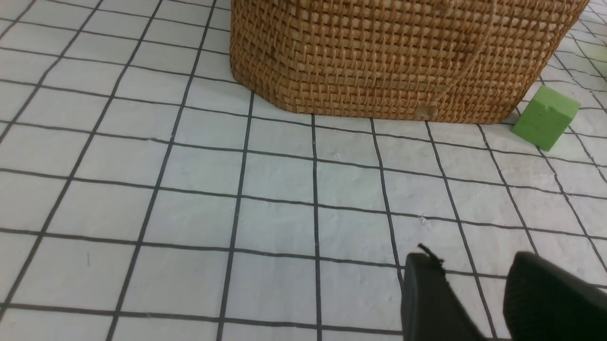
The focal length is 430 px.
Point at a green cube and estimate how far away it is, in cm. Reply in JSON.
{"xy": [545, 117], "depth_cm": 33.8}
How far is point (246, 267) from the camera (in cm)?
22.1
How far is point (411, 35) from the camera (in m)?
0.285
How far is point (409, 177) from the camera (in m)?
0.294
